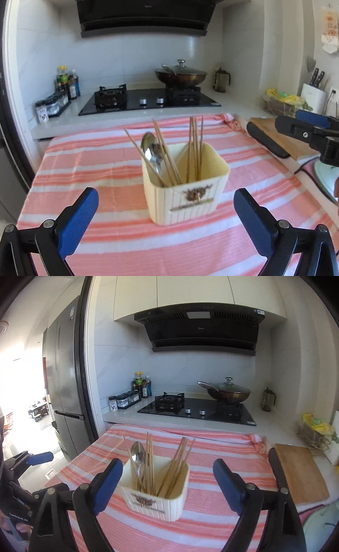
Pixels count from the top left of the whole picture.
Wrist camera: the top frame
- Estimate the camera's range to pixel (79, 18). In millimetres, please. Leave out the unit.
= 684
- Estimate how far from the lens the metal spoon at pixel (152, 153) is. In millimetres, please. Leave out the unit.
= 333
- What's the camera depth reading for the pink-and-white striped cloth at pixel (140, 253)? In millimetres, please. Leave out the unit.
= 253
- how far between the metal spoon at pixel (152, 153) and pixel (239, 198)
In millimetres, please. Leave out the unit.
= 249
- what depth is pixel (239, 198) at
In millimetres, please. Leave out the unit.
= 98
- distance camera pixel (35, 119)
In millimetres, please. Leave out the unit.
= 600
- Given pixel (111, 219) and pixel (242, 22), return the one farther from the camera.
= pixel (242, 22)
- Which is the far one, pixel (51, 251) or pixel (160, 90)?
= pixel (160, 90)
